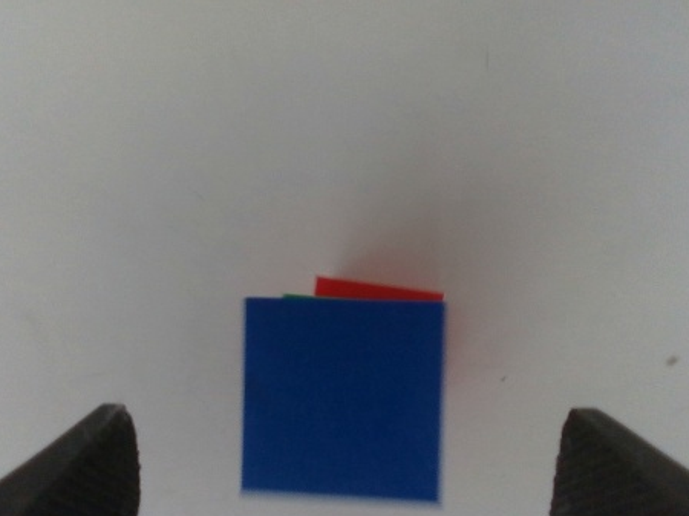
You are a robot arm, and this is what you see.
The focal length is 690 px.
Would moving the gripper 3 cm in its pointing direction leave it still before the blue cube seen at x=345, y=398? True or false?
True.
